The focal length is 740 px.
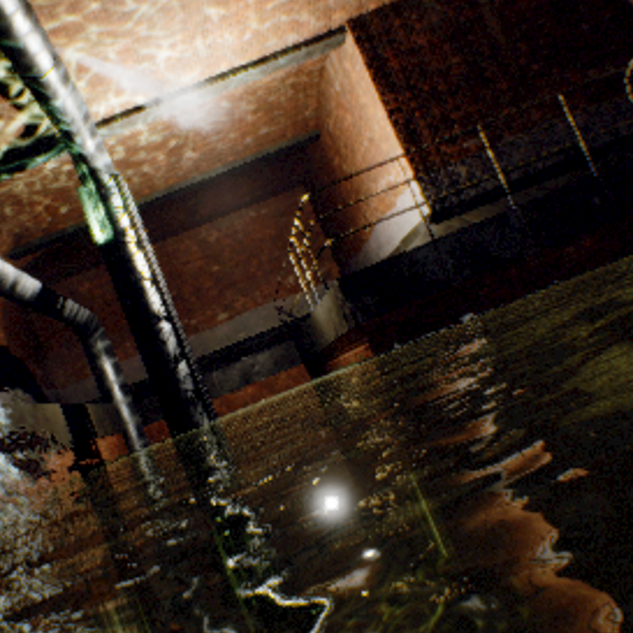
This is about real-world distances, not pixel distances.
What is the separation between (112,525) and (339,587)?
4537mm

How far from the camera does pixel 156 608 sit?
13.2 m

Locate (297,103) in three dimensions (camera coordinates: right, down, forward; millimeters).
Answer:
(-501, -4818, 16927)

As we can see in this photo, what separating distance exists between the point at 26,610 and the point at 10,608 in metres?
0.41

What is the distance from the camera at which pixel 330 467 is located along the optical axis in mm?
20020

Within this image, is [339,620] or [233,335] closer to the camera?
[339,620]

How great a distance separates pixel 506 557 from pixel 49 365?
626 inches

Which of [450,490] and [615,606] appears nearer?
[615,606]

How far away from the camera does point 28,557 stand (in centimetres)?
798

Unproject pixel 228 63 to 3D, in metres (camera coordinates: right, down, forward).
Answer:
(-1.60, -4.41, 12.92)

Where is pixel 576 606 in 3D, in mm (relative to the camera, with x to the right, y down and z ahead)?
(3018, 3448, 9174)

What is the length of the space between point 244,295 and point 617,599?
1519 cm

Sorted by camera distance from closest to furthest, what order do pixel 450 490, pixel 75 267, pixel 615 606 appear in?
pixel 615 606
pixel 450 490
pixel 75 267

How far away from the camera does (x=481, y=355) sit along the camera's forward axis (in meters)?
10.5

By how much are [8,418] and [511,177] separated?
29.9 ft

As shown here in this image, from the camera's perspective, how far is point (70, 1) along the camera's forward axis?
9620mm

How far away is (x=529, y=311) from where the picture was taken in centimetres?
1064

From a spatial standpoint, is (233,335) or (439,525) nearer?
(439,525)

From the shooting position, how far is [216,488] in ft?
39.4

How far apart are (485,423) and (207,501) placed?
4.59 meters

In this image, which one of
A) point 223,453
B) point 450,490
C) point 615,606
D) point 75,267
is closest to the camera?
point 615,606

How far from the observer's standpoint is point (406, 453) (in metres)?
10.8

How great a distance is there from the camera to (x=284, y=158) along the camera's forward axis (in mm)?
20703
